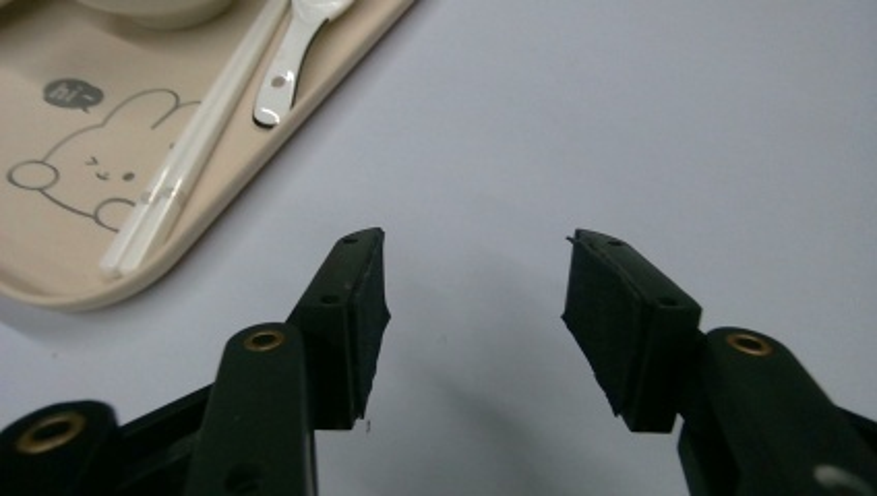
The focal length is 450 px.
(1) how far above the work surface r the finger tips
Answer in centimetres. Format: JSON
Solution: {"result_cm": 4.5}
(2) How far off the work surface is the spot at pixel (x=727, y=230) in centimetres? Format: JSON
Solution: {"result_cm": 0.0}
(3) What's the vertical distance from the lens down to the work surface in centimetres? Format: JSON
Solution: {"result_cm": 14.4}
